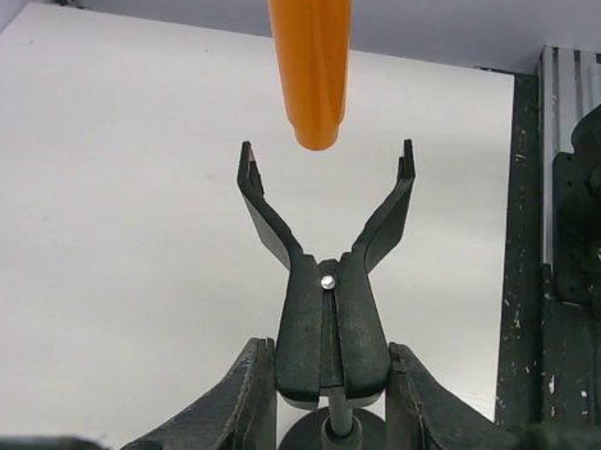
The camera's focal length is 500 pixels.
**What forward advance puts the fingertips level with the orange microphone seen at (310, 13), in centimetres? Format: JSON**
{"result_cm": 12.5}

